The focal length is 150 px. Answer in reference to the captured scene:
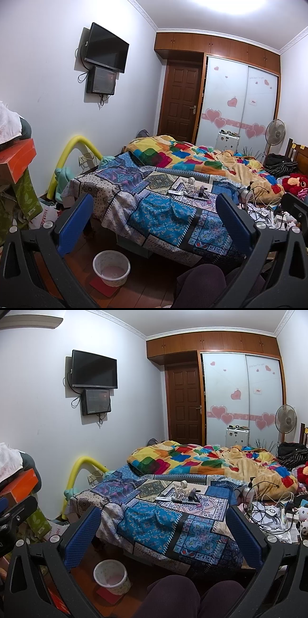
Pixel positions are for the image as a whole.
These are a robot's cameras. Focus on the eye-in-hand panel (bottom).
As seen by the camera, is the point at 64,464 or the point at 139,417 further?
the point at 139,417

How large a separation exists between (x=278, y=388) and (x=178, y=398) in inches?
74.73

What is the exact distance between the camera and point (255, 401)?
1.675 meters

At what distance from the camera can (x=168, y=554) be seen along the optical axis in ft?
1.572

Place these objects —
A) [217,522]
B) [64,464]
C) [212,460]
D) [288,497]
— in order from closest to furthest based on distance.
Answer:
1. [217,522]
2. [288,497]
3. [212,460]
4. [64,464]

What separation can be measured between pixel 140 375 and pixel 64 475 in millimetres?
1825

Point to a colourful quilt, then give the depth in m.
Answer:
(202, 461), 0.975 m

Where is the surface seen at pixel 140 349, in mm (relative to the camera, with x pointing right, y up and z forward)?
(-252, 1869, 1845)

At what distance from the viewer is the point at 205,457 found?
1.119 metres

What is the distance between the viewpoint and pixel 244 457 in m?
1.149

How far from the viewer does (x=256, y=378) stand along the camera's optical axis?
4.990 ft

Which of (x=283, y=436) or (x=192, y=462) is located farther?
(x=283, y=436)

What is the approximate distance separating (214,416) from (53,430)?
2.137 metres

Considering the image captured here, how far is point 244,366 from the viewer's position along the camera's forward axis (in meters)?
1.518

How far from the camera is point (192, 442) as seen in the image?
112.89 inches

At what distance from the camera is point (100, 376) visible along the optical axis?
48.96 inches

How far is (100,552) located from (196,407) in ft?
8.854

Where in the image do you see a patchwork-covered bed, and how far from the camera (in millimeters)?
(158, 523), 559 millimeters

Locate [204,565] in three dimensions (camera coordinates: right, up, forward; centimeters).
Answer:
(17.3, -36.1, 40.7)
